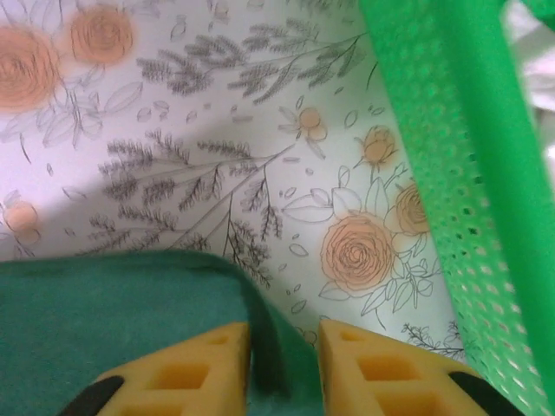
> So which is further, the surface at [86, 383] or the surface at [133, 380]?
surface at [86, 383]
> So which is further, the surface at [144, 384] or the surface at [210, 200]?
surface at [210, 200]
> Find the distance between the surface at [375, 315] and the camera. (Unit: cm) Leave out the unit.
17.4
> For this image, is the surface at [225, 45] less than 30 centimeters away from the camera? Return a boolean.
True
> The surface at [294, 176] is how far from the camera? (Unit: cm) Leave out the unit.
16.8
> If you measured straight from the surface at [210, 200] to the surface at [294, 176] with a ruler, what would you get? (Unit: cm) Leave out the unit.
4.3
> In three-dimensional space, how far apart are the surface at [133, 380] and the surface at [375, 315]? (Unit: cm) Leave out the unit.
13.7
